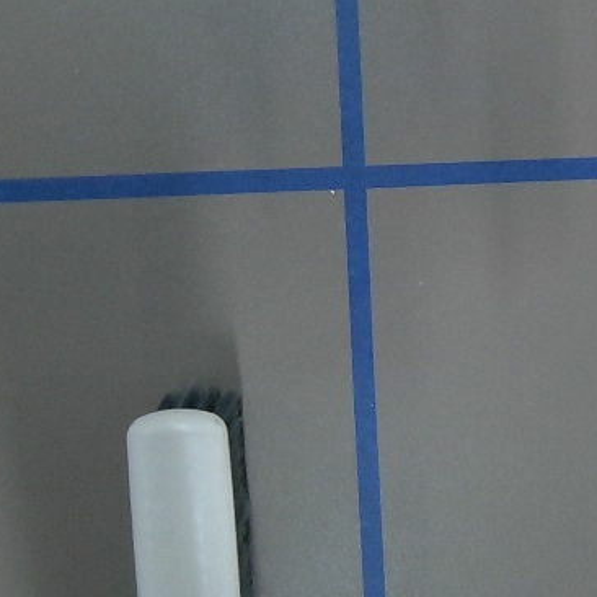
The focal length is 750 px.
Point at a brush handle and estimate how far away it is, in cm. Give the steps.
Position in the image: (183, 511)
Edges: (135, 572), (237, 566)
Apparent size = √((237 − 135)² + (572 − 566)²) = 102 px
Physical size ≈ 3.8 cm
Distance = focal length × physical size / apparent size = 750 × 3.8 / 102 = 27.9 cm
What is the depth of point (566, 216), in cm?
34.3
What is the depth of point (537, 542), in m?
0.354
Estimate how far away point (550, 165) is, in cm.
33.9
